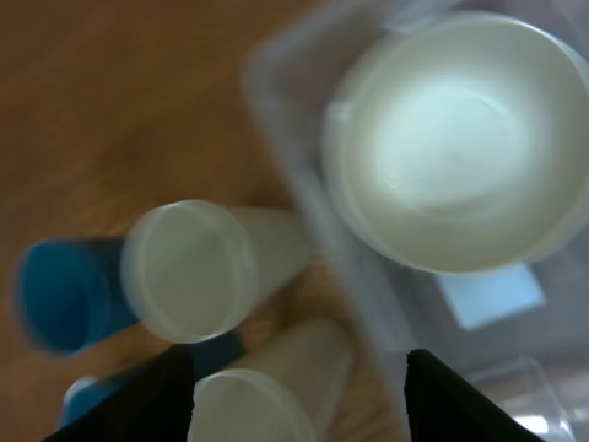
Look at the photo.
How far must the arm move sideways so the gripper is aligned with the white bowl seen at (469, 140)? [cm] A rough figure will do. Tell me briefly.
13 cm right or so.
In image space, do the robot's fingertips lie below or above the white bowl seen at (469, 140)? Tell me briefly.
In the image, the robot's fingertips are below the white bowl seen at (469, 140).
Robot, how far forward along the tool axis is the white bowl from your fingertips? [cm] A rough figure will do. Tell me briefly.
23 cm along the approach axis.
